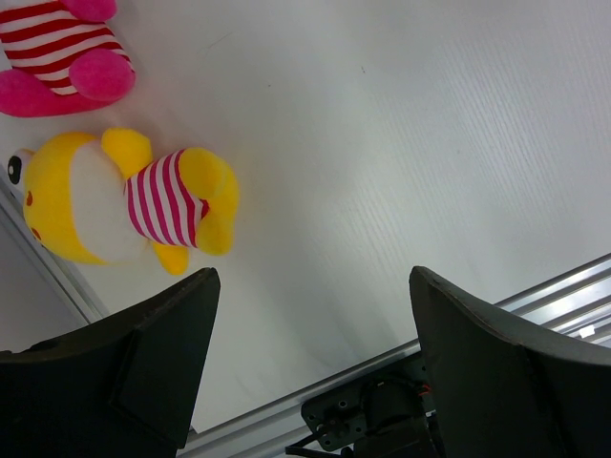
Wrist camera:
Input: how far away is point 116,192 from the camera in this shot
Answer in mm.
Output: 303 mm
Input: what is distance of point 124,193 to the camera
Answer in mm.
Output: 306 mm
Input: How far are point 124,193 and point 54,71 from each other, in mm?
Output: 105 mm
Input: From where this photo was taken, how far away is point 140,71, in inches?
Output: 13.3 in
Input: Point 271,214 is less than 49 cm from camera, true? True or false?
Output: true
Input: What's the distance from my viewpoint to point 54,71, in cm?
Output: 28.5 cm
